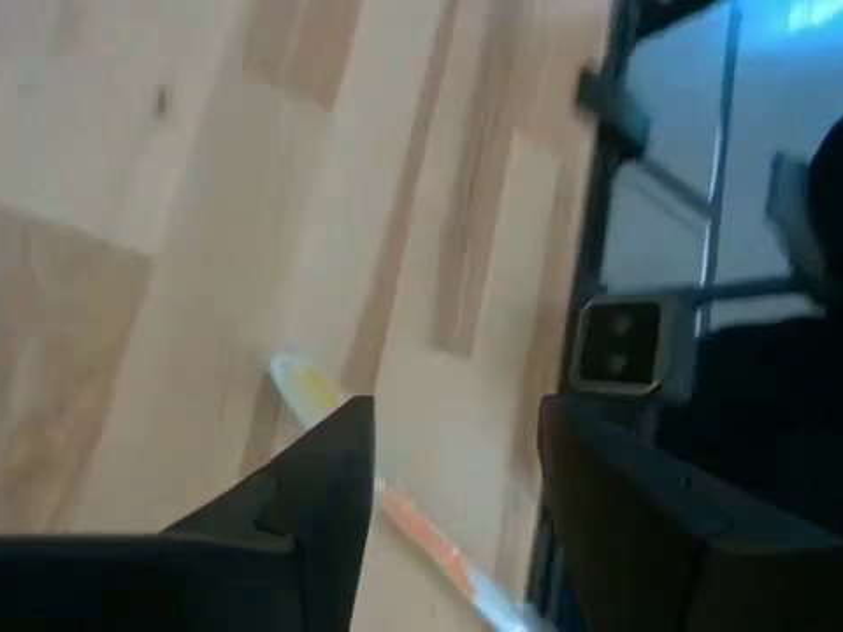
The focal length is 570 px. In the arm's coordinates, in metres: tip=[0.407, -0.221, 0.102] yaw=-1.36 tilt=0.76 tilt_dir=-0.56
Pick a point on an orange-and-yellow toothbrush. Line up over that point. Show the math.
Orange-and-yellow toothbrush: at (415, 524)
Spot straight below the gripper: (277, 420)
Offset right in the image ≈ 0.059 m
Offset up in the image ≈ -0.040 m
Image right, in the arm's axes = (cos(yaw), sin(yaw)) = (cos(-1.36), sin(-1.36)) = (0.209, -0.978)
Image up, in the arm's axes = (-sin(yaw), cos(yaw)) = (0.978, 0.209)
Move = offset right · image right + offset up · image up = 0.059 · (0.209, -0.978) + (-0.040) · (0.978, 0.209) = (-0.027, -0.066) m
New position = tip + move = (0.407, -0.221) + (-0.027, -0.066) = (0.380, -0.287) m
Distance to move = √((-0.027)² + (-0.066)²) = 0.071 m
Lined up to begin with (within 0.02 m)? 0.071 ≥ 0.02, so no
